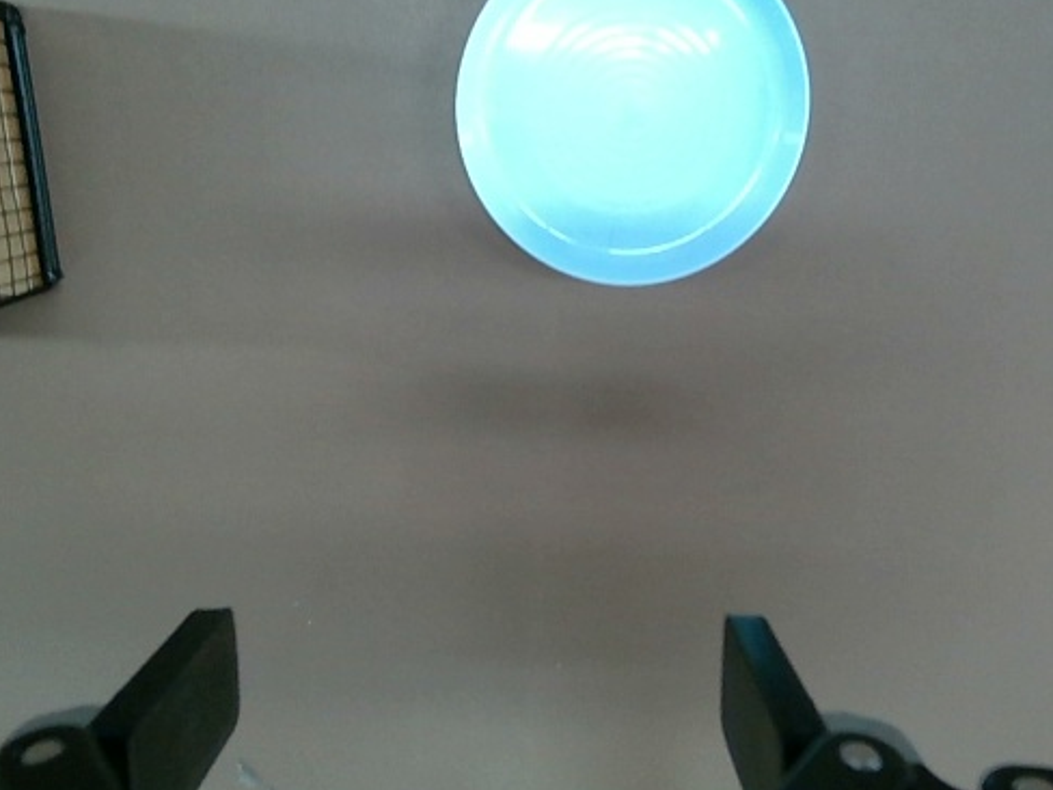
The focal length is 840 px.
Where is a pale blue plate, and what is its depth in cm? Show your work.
Position in the image: (635, 100)
Edges: (456, 103), (810, 103)
Span in pixels = 810 − 456 = 354 px
Physical span ≈ 18.7 cm
Distance = focal length × physical span ÷ span in pixels = 840 × 18.7 ÷ 354 = 44.4 cm
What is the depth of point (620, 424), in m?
0.503
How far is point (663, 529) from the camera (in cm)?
52.2
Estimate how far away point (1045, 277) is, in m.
0.469
